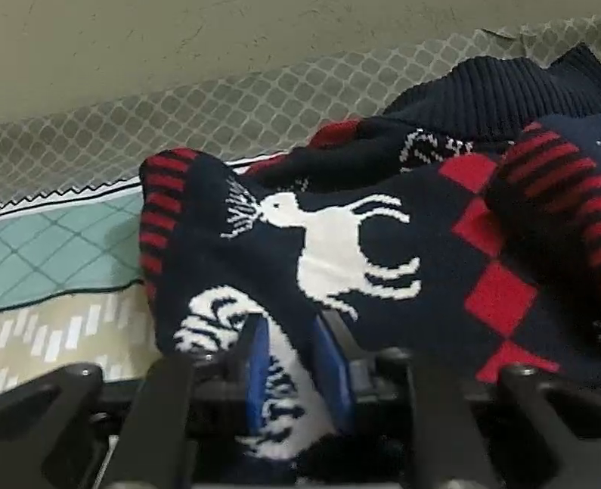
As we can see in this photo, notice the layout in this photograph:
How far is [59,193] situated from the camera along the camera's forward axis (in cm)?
28.7

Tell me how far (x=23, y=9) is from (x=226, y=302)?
24.0 centimetres

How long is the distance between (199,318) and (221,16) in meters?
0.209

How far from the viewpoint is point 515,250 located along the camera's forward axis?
182 mm

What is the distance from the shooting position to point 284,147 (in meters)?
0.297

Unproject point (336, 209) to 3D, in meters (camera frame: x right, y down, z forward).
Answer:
(0.014, -0.013, 0.219)

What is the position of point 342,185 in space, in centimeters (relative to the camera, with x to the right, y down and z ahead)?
(1.8, -2.5, 24.2)

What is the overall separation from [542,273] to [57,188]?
24.6 cm

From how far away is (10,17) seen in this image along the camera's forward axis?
0.944 ft

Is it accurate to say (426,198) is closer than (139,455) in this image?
No

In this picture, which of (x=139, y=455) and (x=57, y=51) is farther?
(x=57, y=51)

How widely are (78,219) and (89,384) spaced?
0.188 meters

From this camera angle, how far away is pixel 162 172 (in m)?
0.221

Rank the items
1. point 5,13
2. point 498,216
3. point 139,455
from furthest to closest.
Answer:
point 5,13 > point 498,216 > point 139,455

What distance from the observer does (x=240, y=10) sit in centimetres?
30.8

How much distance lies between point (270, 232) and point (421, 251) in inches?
2.07

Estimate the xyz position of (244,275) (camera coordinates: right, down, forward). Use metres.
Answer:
(-0.017, 0.010, 0.177)

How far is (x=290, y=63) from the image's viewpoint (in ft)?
1.082

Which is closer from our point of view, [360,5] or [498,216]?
[498,216]

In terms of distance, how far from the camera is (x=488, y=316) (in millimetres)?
164

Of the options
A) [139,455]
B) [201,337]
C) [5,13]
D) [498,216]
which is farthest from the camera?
[5,13]

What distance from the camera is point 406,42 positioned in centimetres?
33.1

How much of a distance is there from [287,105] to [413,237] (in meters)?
0.141
